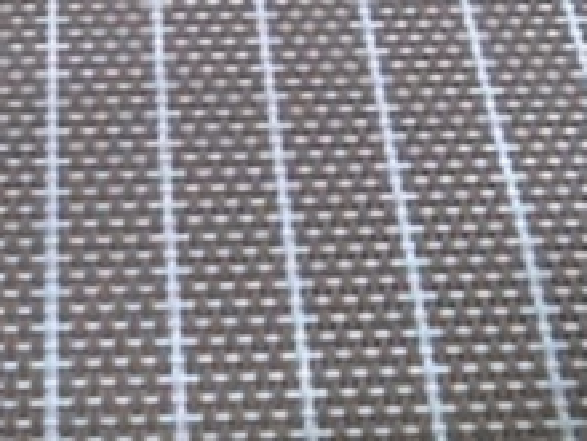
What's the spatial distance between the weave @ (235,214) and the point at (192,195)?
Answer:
0.005 meters
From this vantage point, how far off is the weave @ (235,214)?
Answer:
0.107 meters
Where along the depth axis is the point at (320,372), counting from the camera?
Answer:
0.100 meters
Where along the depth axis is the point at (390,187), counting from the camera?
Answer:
0.111 meters
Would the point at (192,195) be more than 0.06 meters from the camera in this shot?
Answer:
Yes
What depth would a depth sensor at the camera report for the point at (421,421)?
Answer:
0.100 meters
